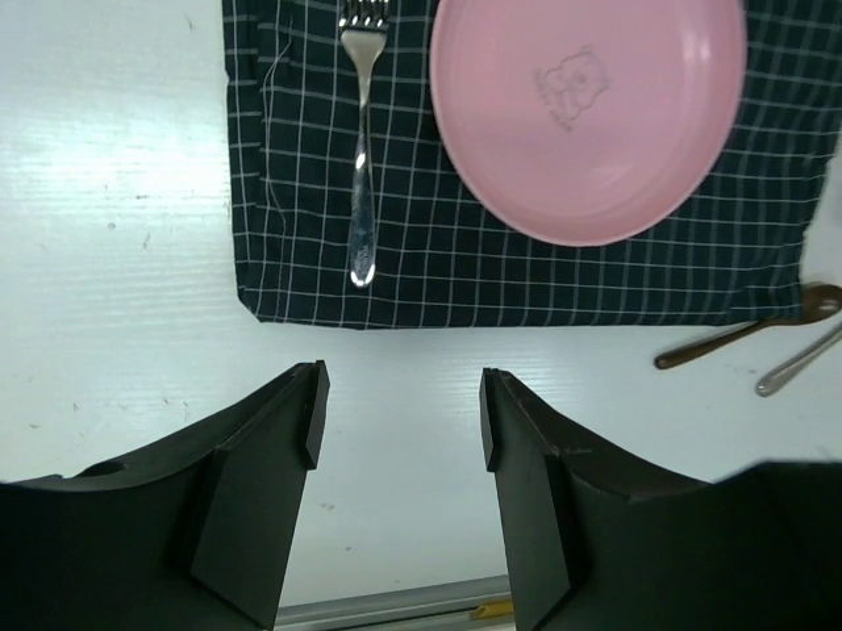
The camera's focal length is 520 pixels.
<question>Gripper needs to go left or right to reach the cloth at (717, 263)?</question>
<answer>Right.</answer>
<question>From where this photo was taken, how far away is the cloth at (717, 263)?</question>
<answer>0.366m.</answer>
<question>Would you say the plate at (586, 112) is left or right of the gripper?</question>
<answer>Right.</answer>
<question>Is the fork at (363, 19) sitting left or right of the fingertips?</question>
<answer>Left.</answer>
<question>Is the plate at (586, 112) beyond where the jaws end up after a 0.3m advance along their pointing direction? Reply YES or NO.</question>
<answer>NO.</answer>
